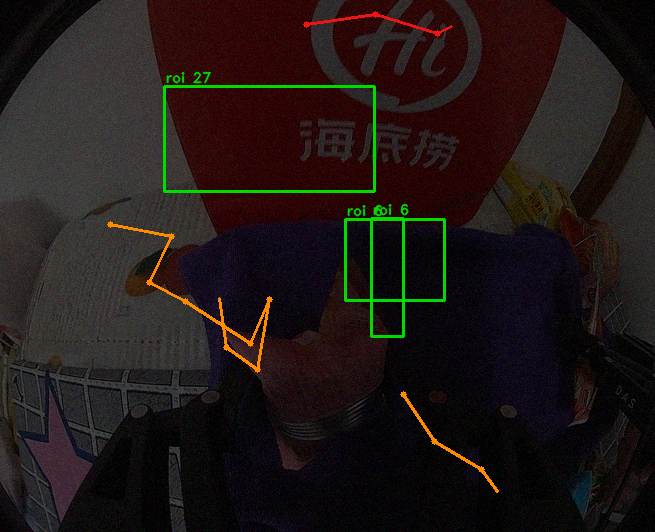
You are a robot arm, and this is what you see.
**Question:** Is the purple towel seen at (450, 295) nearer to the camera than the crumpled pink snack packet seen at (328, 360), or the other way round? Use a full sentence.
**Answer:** The crumpled pink snack packet seen at (328, 360) and the purple towel seen at (450, 295) differ in depth, and the closer of them is the crumpled pink snack packet.

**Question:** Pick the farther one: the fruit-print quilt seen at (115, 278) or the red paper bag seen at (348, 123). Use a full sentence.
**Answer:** Of the pair the fruit-print quilt seen at (115, 278) and the red paper bag seen at (348, 123), the one farther out is the fruit-print quilt.

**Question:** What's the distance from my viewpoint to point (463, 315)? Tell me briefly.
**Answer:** The camera's distance to point (463, 315) comes out to 16.5 cm.

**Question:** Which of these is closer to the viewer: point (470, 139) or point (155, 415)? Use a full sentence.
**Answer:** Of point (155, 415) and point (470, 139), the one nearer the lens is point (155, 415).

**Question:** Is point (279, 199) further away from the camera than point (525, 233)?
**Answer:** Nope.

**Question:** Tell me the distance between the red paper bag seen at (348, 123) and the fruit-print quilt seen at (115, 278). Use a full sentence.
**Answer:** The red paper bag seen at (348, 123) and the fruit-print quilt seen at (115, 278) sit about 22.3 cm from each other.

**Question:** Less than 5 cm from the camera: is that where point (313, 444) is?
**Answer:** Nope.

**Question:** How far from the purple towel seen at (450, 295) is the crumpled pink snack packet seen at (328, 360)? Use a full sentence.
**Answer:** Measured point to point, the crumpled pink snack packet seen at (328, 360) and the purple towel seen at (450, 295) are 12.5 cm apart.

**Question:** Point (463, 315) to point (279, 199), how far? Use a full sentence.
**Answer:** A string stretched from point (463, 315) to point (279, 199) would measure 15.4 cm.

